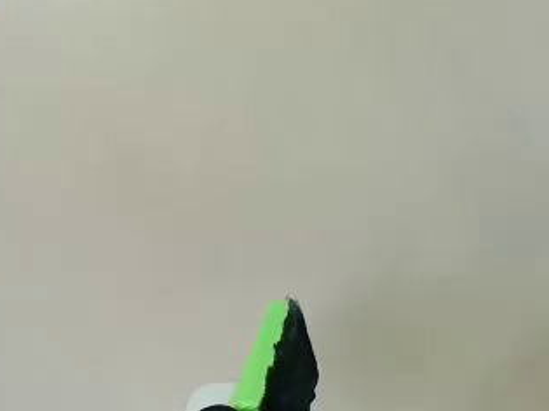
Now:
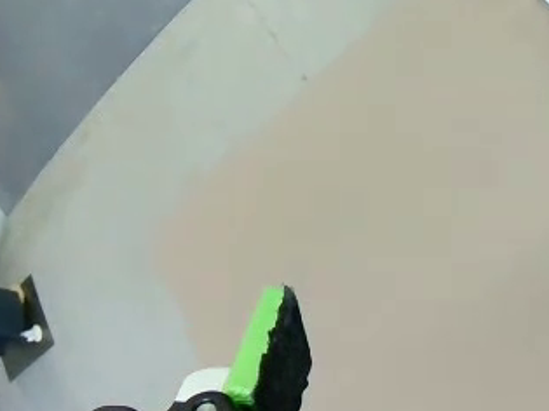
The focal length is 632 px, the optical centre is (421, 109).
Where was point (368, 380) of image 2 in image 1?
out of view
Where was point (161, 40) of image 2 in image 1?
out of view
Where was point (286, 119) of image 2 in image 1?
out of view
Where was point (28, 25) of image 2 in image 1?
out of view
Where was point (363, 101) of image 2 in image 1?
out of view
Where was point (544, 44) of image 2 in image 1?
out of view
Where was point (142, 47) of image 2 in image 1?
out of view
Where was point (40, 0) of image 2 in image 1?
out of view
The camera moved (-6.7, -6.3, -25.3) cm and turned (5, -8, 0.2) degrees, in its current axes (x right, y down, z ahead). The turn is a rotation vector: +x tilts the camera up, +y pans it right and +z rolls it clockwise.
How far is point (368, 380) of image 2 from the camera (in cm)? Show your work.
In image 1: out of view, so can't triangulate
Estimated depth: about 53.0 cm
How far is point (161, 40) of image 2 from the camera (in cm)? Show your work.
In image 1: out of view, so can't triangulate
Estimated depth: about 188.6 cm
